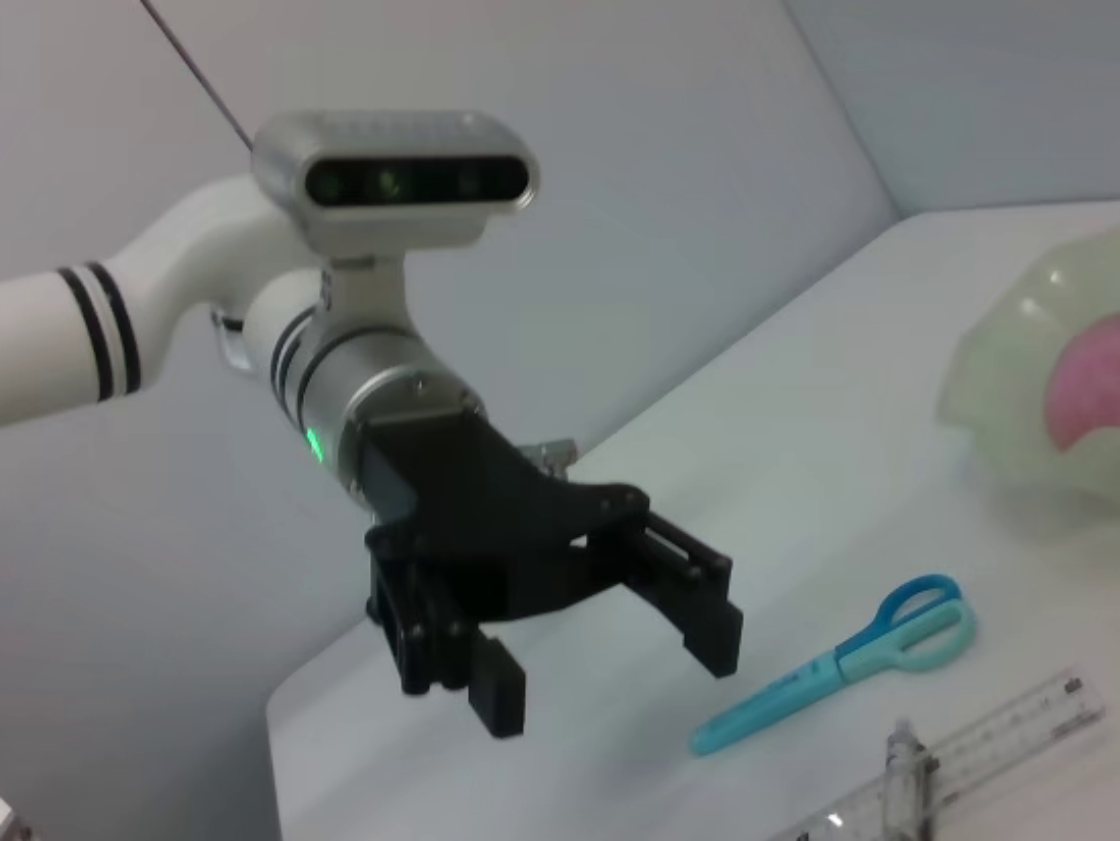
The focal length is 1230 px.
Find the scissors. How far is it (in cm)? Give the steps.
Location: (837, 662)
Edge pixels: (691, 740), (966, 603)
Size in the image = √((966 - 691)² + (740 - 603)²) = 307 px
Actual size ≈ 12.0 cm
Distance from the camera = focal length · actual size / size in the image = 1230 · 12.0 / 307 = 48.1 cm
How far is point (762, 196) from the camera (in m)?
0.930
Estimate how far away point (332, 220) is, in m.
0.427
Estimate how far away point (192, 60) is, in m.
0.799
